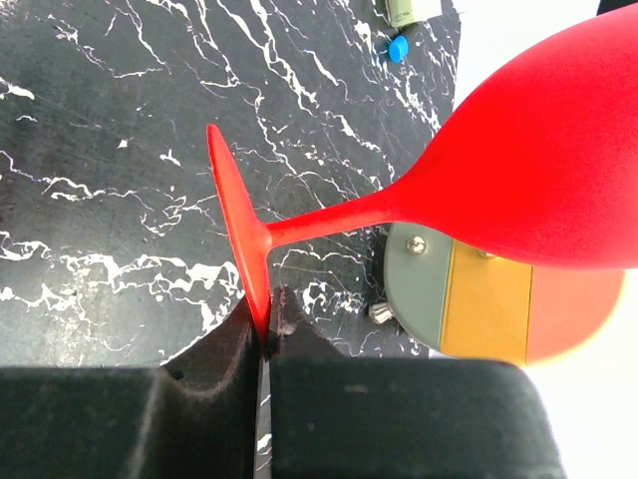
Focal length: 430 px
**What's the camera depth reading for the round cream-and-orange drawer box located at <489, 310>? In inches, please.**
17.3 in

**The surface at <167, 379> is how far from the round cream-and-orange drawer box located at <489, 310>? In inches, please.**
17.6 in

**At what distance from the camera does the surface at <503, 167> appear? In inches, please.**
4.8 in

**Looking at this photo, what's the depth of the surface at <298, 71>? In inches, please.**
15.7 in

